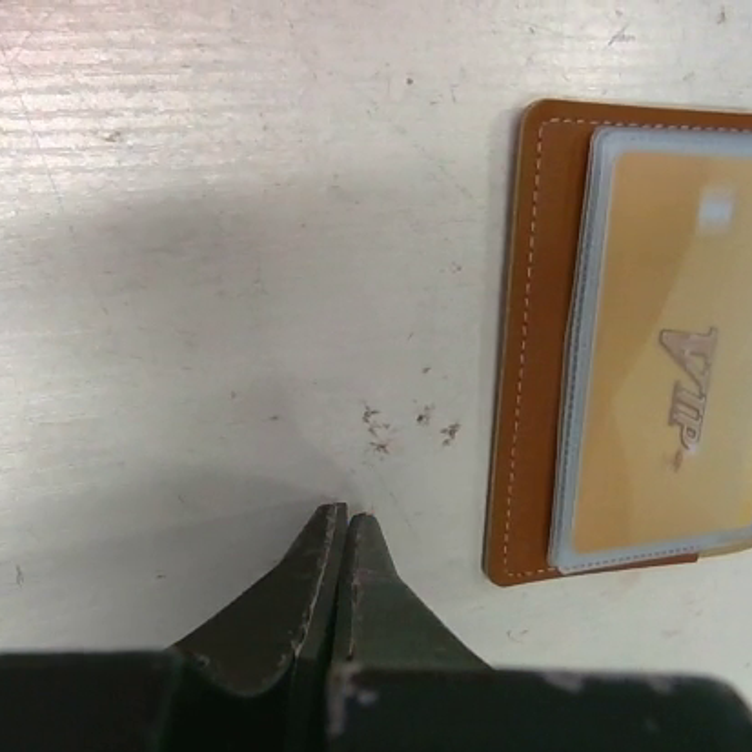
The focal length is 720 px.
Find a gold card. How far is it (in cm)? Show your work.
Location: (709, 232)
Edge pixels: (670, 539), (721, 156)
Apparent size = √((721 - 670)² + (539 - 156)²) = 386 px
True size ≈ 8.5 cm
Distance from the camera = focal length × true size / apparent size = 720 × 8.5 / 386 = 15.9 cm
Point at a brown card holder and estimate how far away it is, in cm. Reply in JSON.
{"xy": [559, 128], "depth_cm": 13.7}
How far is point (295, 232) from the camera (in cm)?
13.2
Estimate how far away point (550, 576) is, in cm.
16.7
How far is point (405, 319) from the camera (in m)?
0.144
